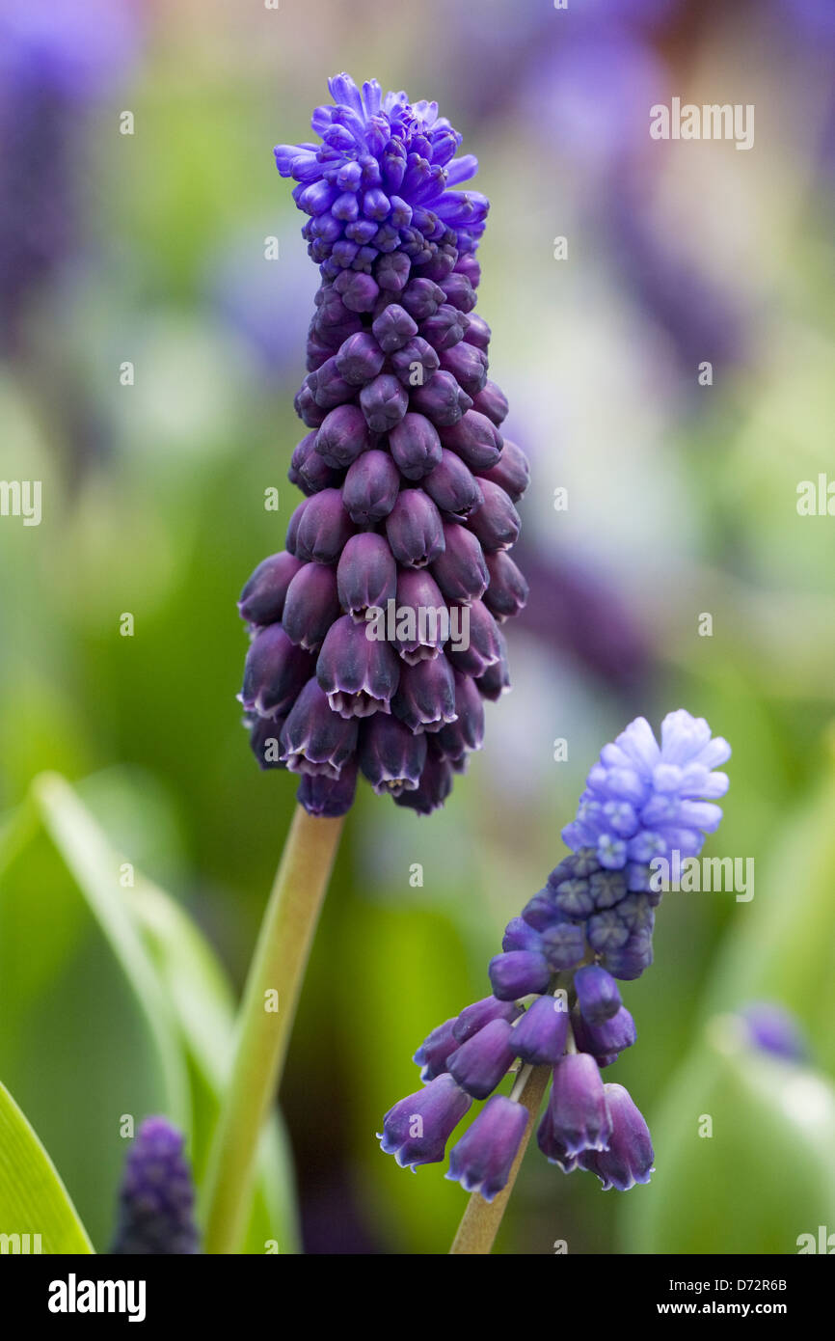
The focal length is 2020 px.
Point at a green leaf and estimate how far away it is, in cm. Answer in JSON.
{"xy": [213, 1055], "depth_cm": 18.6}
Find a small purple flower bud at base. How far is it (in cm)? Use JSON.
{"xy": [155, 1196], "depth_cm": 15.1}
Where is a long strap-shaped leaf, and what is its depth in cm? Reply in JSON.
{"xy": [113, 924], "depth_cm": 17.0}
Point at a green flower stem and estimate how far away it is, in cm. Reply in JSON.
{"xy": [264, 1024], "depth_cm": 14.9}
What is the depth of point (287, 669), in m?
0.144
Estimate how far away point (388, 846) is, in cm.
22.5
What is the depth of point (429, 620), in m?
0.136
